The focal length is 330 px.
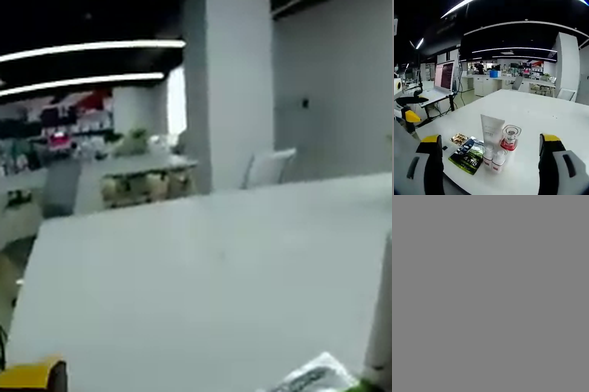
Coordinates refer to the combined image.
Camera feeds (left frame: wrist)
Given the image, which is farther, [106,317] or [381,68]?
[381,68]

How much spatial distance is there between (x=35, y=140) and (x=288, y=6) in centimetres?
405.9

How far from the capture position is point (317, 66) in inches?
119.47

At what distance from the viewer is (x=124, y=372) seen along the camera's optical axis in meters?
0.35

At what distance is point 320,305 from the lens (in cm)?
45.1

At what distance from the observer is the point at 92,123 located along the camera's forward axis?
5317 millimetres

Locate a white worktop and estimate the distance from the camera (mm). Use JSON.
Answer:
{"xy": [207, 293], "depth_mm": 533}

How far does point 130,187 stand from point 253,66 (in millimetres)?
2348

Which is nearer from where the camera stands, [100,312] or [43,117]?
[100,312]

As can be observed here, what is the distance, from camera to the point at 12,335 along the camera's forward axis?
422mm

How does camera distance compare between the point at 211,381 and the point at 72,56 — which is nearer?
the point at 211,381

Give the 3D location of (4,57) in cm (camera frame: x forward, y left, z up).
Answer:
(383.4, 286.2, 205.8)

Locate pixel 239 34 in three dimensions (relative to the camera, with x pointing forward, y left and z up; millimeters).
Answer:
(2720, -359, 1501)

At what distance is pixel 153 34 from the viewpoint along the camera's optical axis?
14.629 ft

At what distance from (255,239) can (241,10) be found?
2667mm

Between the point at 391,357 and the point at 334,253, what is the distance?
0.41m

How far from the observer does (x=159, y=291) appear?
551 mm

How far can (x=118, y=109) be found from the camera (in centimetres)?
559.6
